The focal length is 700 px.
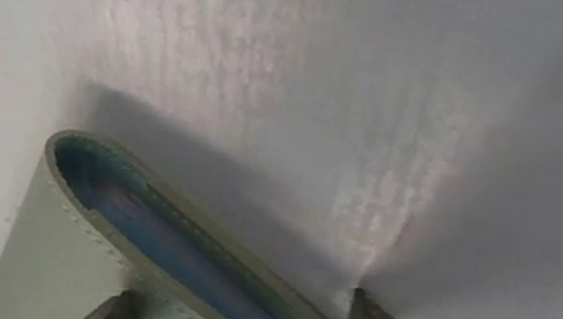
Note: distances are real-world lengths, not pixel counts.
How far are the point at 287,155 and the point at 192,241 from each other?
3.3 cm

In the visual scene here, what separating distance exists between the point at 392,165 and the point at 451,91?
0.060 feet

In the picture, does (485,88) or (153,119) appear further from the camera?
(153,119)

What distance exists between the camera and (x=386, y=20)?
11.0cm

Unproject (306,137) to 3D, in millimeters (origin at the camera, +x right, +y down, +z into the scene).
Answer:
(4, -4, 129)

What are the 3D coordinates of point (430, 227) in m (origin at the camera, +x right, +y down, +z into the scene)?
(0.027, 0.012, 0.128)

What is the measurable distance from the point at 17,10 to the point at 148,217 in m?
0.050

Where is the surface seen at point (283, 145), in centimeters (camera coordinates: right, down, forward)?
(0.0, -0.2, 13.3)

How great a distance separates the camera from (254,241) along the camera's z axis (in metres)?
0.151

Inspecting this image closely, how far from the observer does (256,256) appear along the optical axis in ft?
0.503

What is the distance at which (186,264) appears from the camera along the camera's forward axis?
14.6 centimetres

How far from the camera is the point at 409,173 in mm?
124

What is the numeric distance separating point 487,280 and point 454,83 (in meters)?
0.041

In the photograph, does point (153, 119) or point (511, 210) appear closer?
point (511, 210)

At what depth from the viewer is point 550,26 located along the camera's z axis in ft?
0.327

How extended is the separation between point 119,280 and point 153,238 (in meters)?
0.011

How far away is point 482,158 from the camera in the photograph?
4.55 inches

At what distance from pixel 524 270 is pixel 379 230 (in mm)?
27

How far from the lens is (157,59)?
134mm

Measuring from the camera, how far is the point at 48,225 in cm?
14.7
